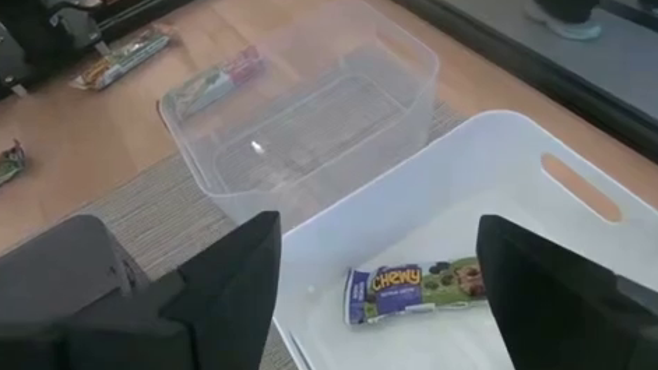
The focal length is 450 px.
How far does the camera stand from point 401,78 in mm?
447

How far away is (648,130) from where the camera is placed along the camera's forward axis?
341 mm

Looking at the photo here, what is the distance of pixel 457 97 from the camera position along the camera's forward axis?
1.375 feet

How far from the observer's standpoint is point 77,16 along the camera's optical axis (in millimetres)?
582

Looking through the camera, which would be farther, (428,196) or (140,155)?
(140,155)

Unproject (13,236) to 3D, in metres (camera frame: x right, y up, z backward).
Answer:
(-0.293, -0.048, -0.424)

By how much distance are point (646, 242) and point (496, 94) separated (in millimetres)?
204

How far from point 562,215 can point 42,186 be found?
472mm

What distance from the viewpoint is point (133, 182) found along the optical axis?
435 millimetres

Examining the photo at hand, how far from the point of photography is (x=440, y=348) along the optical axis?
0.287 meters

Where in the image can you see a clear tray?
[310,111]

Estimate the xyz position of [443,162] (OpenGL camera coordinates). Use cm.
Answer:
(7.8, 1.5, -30.5)

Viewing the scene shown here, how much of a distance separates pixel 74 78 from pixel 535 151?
536mm

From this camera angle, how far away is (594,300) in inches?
2.57

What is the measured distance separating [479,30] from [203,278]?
0.447 metres

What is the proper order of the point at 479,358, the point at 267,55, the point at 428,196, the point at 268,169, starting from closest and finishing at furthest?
the point at 479,358, the point at 428,196, the point at 268,169, the point at 267,55

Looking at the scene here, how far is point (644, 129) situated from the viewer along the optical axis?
0.343 m

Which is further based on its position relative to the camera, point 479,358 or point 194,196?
point 194,196
